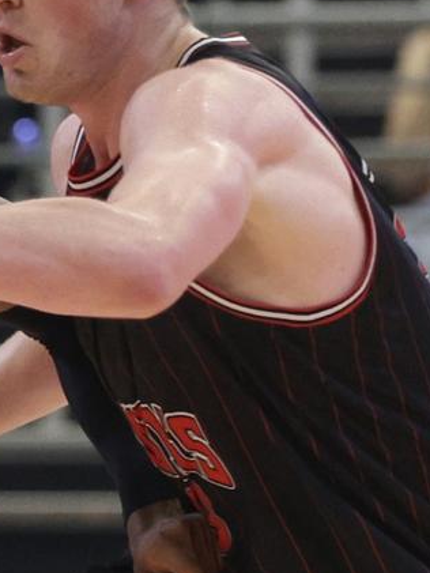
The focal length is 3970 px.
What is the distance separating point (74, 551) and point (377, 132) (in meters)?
3.23

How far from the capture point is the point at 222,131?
4.57 metres

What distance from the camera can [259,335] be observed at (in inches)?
199

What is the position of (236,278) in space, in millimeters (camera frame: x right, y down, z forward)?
(26, -10, 4954)

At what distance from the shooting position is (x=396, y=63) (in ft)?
44.1

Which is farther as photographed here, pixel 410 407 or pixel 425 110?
pixel 425 110

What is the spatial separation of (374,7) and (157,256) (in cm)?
976

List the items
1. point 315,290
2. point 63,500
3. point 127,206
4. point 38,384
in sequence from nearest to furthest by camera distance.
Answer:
point 127,206 < point 315,290 < point 38,384 < point 63,500

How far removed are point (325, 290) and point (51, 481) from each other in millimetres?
5948

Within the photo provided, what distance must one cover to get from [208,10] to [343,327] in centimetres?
539

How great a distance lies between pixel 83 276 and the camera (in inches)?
163

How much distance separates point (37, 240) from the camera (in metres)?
4.14

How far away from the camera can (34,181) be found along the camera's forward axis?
1203 centimetres

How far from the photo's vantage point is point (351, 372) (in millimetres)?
5202

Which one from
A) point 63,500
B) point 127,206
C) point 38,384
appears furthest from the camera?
point 63,500

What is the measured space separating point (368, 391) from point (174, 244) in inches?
43.3

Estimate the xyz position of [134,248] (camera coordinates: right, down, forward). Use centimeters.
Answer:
(-8, -4, 414)

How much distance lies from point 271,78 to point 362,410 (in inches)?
21.0

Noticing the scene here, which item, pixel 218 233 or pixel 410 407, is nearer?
pixel 218 233

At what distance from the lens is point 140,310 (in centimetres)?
421

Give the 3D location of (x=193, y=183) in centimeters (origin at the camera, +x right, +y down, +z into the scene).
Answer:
(-2, -11, 432)

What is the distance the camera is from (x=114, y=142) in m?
5.26

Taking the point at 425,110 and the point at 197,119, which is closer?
the point at 197,119
